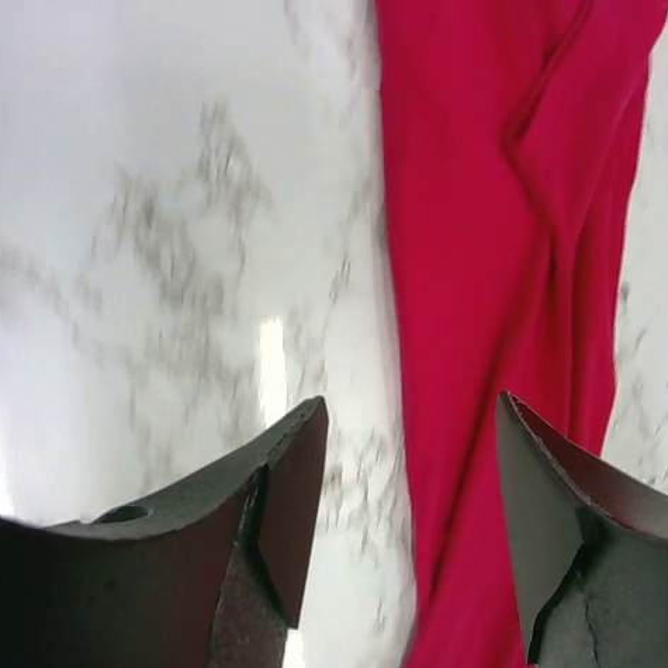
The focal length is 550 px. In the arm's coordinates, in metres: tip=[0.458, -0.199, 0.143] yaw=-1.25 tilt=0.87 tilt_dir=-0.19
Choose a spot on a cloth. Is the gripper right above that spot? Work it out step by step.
Cloth: at (514, 99)
Spot straight below the gripper: (272, 343)
Offset right in the image ≈ 0.127 m
Offset up in the image ≈ 0.122 m
Image right, in the arm's axes = (cos(yaw), sin(yaw)) = (cos(-1.25), sin(-1.25)) = (0.315, -0.949)
Image up, in the arm's axes = (-sin(yaw), cos(yaw)) = (0.949, 0.315)
Move = offset right · image right + offset up · image up = 0.127 · (0.315, -0.949) + 0.122 · (0.949, 0.315) = (0.156, -0.082) m
New position = tip + move = (0.458, -0.199) + (0.156, -0.082) = (0.614, -0.281) m
Length of the move = √(0.156² + (-0.082)²) = 0.176 m
Lined up (within 0.02 m)? 0.176 ≥ 0.02, so no
